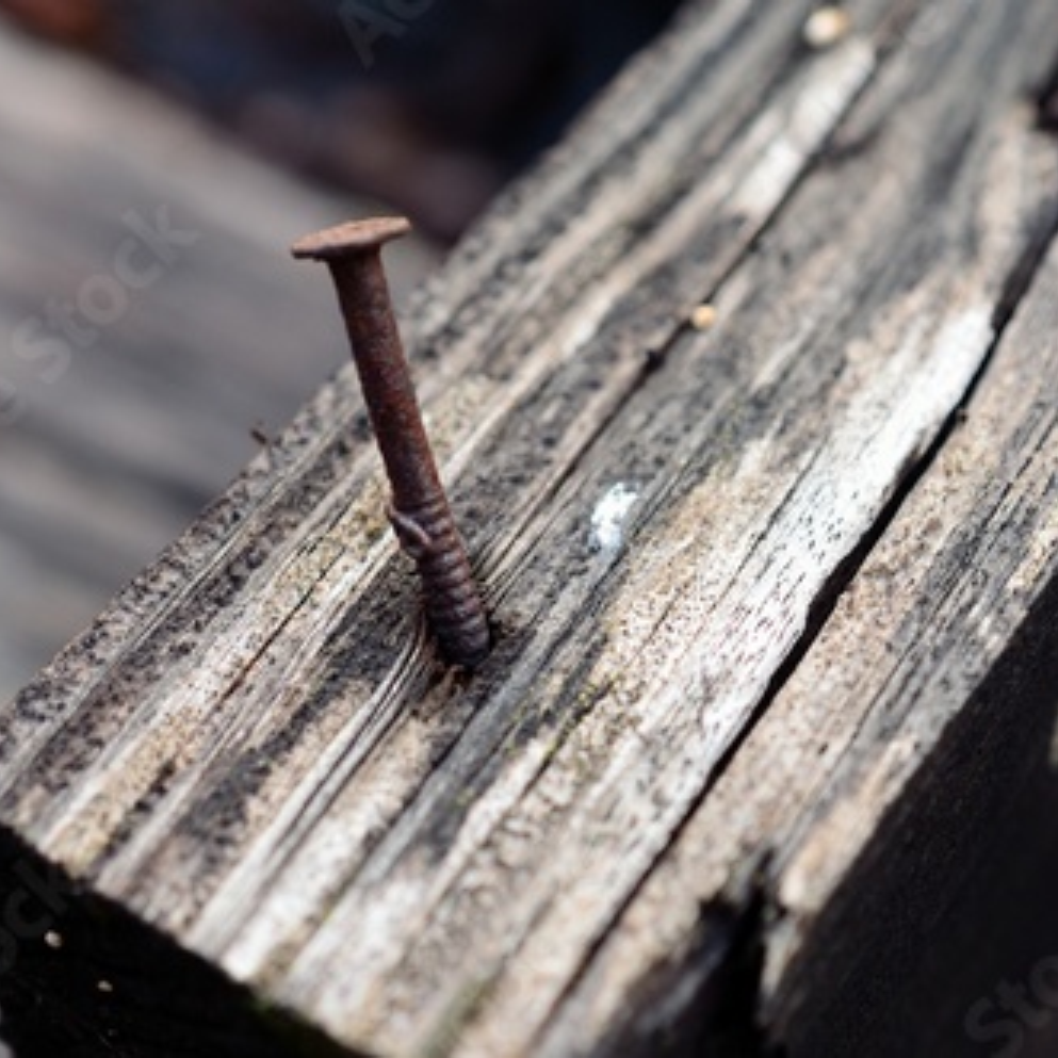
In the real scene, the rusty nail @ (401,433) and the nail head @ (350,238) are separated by 1.6 cm, point to point.
